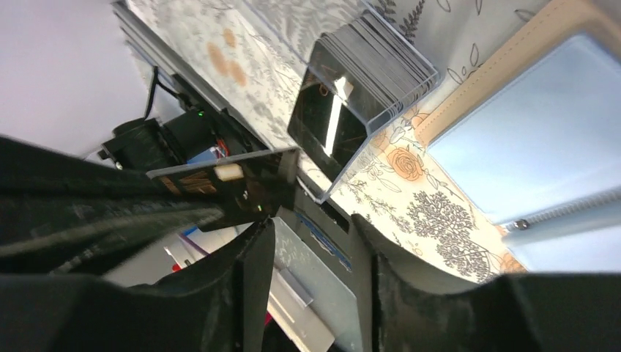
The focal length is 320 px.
What distance separates the tan card holder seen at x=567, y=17 from the camera? Tell me briefly.
Roughly 0.117 m from the viewpoint.
Give the lateral move that would center the gripper on the tan card holder. Reply in plain English.
Roughly 0.096 m to the right for the tan card holder.
